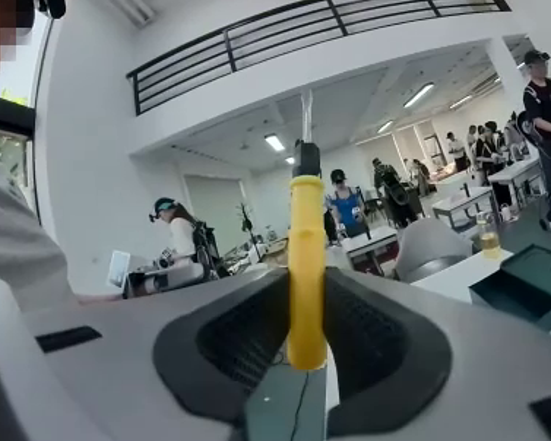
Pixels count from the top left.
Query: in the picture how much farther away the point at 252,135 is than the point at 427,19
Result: 2.40 m
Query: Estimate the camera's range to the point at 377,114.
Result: 4.62 m
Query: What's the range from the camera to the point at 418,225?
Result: 1.25 m
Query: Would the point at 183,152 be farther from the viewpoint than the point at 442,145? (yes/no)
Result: no
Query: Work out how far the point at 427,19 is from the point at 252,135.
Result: 3.47 m
